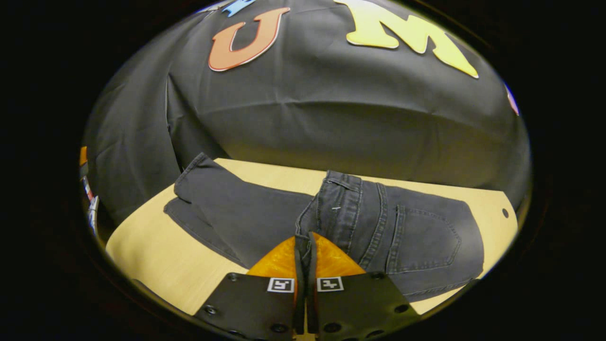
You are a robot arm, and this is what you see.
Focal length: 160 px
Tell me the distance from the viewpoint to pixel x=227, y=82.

The camera is 33.7 centimetres from pixel x=227, y=82.

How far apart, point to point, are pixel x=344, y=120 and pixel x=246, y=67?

That's roughly 32.0 centimetres.

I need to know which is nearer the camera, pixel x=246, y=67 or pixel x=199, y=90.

Pixel x=246, y=67.

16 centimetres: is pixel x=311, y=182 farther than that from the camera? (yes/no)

yes

